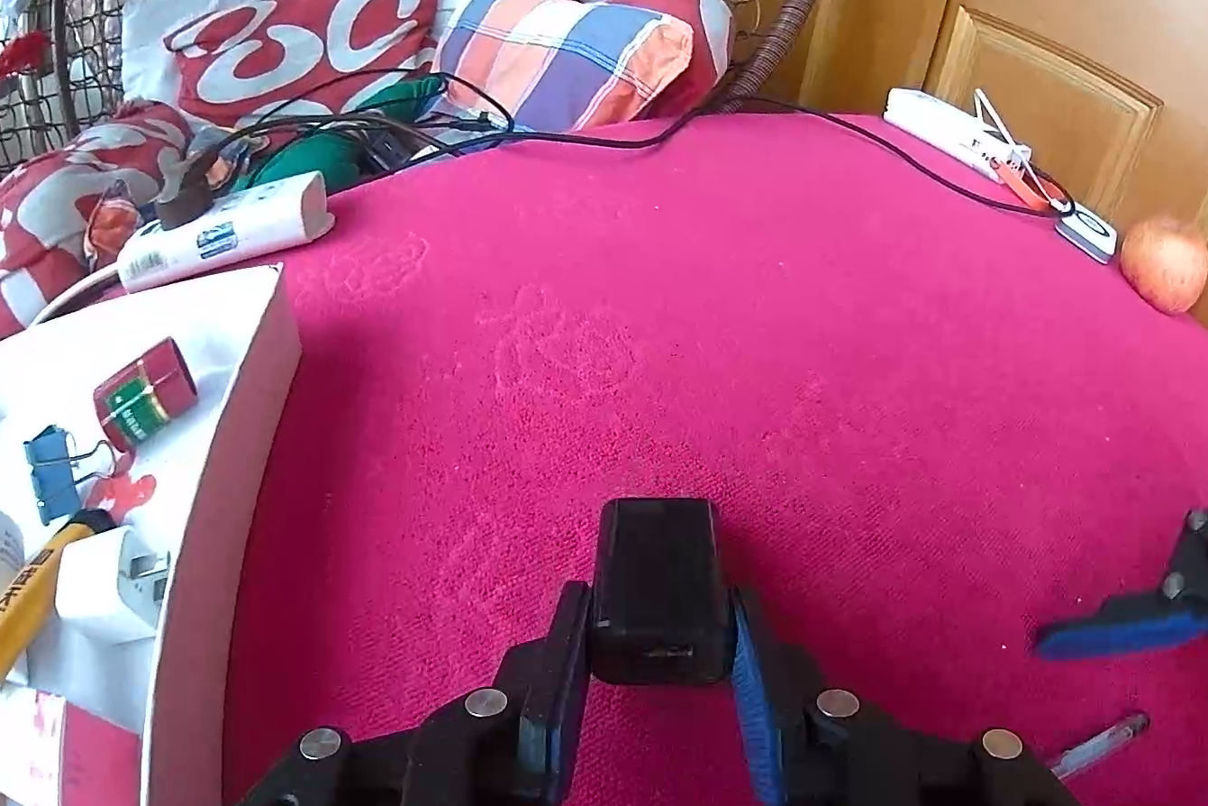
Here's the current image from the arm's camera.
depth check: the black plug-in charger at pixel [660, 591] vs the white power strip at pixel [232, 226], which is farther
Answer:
It's the white power strip.
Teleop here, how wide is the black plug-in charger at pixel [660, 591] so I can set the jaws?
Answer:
About 0.03 meters, judging by the image.
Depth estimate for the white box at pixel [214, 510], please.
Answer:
Around 0.11 meters.
